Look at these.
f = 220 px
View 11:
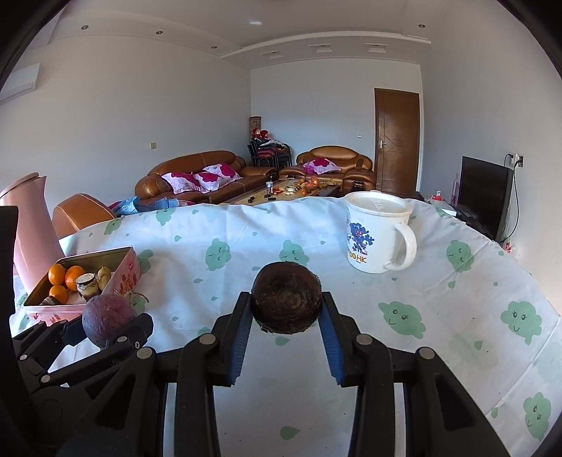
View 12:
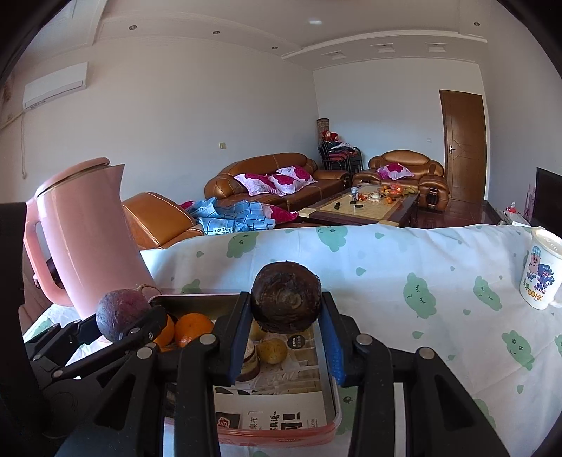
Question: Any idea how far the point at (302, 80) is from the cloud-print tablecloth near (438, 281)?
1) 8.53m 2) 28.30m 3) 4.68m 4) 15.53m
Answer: 3

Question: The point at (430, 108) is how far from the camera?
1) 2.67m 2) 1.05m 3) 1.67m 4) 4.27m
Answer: 1

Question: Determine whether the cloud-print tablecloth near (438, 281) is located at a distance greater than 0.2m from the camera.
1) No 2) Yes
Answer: 2

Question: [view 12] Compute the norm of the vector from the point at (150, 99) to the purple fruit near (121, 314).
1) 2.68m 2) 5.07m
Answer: 1

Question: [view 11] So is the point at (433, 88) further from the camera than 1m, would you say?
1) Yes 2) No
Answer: 1

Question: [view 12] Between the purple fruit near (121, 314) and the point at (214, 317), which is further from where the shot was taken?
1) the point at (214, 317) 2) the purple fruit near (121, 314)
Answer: 1

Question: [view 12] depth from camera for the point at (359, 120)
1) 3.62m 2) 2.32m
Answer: 1

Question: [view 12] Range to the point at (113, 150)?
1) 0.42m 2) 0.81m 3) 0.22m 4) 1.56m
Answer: 4

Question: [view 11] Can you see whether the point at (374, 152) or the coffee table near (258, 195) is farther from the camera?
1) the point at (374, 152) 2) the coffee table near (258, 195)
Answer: 1

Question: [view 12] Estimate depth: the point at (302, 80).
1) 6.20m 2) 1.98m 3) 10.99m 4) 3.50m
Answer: 4

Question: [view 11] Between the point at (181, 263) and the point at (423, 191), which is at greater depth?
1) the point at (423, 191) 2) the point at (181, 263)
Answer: 1

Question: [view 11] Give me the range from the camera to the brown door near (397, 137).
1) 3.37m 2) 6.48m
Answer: 1

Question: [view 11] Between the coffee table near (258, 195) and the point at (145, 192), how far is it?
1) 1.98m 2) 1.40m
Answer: 2

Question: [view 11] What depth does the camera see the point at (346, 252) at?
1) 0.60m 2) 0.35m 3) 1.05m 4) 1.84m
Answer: 2

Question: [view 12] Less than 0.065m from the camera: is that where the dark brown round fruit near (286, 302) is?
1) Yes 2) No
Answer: 2

